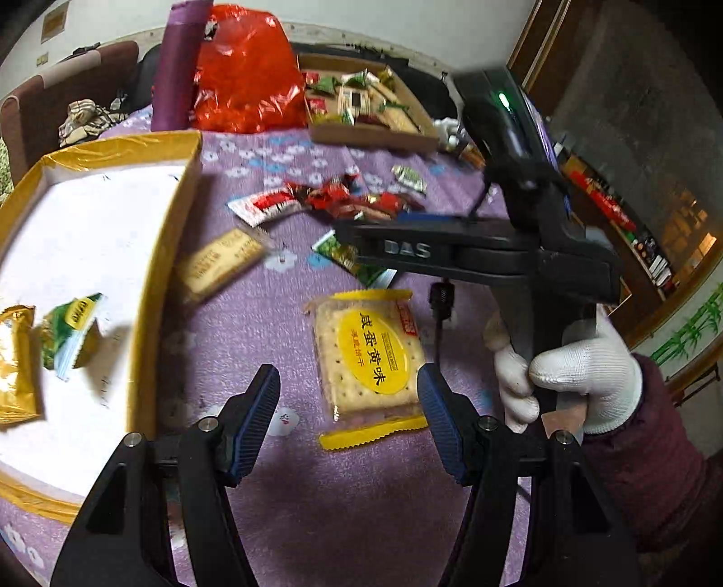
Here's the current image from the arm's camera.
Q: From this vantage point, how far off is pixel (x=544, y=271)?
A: 0.089 meters
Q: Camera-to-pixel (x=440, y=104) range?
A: 1.245 meters
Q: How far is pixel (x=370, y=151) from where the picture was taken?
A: 0.369 meters
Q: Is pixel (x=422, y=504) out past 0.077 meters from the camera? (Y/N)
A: Y
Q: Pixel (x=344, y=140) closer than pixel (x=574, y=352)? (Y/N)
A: N
